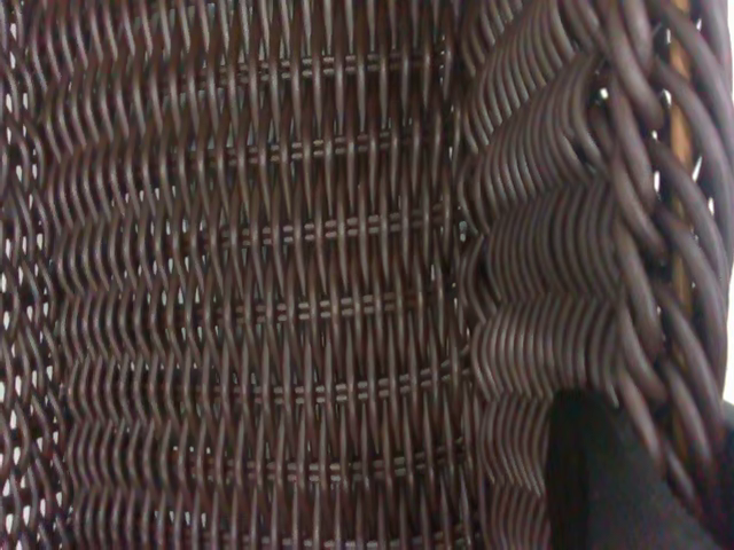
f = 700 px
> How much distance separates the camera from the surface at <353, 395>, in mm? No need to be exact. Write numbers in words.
Two hundred fifteen millimetres.
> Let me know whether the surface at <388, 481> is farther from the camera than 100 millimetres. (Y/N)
Y.
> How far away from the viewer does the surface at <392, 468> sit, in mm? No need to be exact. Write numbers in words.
Two hundred eleven millimetres.
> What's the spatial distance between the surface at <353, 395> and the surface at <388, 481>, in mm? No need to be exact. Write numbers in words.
Twenty-seven millimetres.
